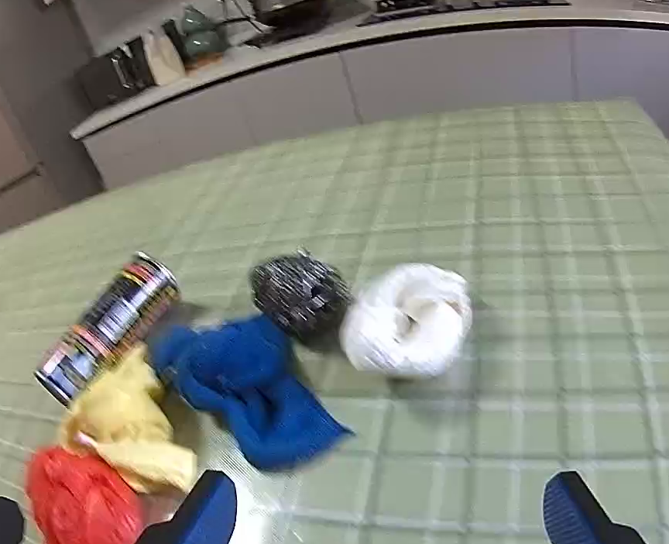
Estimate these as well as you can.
Out of the spot at pixel x=489, y=329 and the spot at pixel x=38, y=350, the one further from the camera is the spot at pixel x=38, y=350.
The distance between the camera and the spot at pixel x=123, y=143 comes out to 1.989 meters.
The z-distance from the camera to the spot at pixel x=303, y=315 is 0.284 meters.
The spot at pixel x=123, y=143 and the spot at pixel x=303, y=315 are 2.053 meters apart.
The camera is separated from the spot at pixel x=59, y=195 by 2.029 meters.
The distance between the lens and the spot at pixel x=359, y=522 is 0.198 meters.
The real-world distance between the spot at pixel x=359, y=522 and the spot at pixel x=489, y=329 is approximately 0.133 meters.
